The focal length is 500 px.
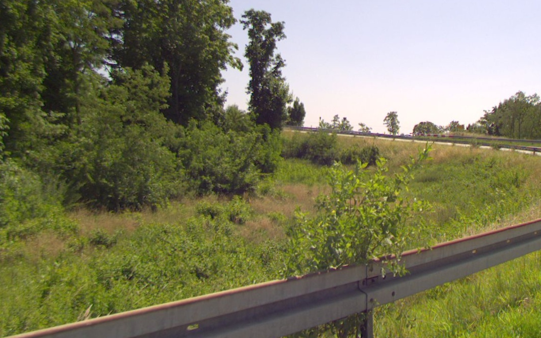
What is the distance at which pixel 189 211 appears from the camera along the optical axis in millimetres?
27929

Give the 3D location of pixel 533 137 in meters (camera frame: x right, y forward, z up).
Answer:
(35.39, 64.18, 4.01)

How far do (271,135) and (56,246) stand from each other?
107 ft

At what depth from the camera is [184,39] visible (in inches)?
1638

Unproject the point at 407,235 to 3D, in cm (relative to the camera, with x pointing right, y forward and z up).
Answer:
(493, 1773, -229)

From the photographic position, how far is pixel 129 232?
20.4m

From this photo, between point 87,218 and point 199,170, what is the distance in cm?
1067

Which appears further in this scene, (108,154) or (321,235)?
(108,154)

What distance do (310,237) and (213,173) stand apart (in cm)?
1483

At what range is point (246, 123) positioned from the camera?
46.5 meters

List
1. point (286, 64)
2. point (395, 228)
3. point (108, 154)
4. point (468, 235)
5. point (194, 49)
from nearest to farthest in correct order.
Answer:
point (468, 235), point (395, 228), point (108, 154), point (194, 49), point (286, 64)

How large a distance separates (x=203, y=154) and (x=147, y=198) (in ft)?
24.9

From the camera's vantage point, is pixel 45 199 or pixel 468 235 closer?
pixel 468 235

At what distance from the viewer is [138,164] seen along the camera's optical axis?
28843mm

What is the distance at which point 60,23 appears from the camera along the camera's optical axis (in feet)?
98.6

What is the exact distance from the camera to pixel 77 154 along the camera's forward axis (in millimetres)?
26471

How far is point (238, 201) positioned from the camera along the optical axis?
27.0m

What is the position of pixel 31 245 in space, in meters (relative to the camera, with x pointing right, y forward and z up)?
(-7.47, 16.99, -2.29)

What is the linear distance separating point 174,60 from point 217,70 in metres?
4.58

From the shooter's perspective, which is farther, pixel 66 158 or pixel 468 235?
pixel 66 158

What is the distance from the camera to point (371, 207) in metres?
30.2

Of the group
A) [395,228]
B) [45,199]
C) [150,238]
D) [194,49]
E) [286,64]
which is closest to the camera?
[150,238]

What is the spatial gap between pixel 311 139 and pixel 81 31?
44.9 m
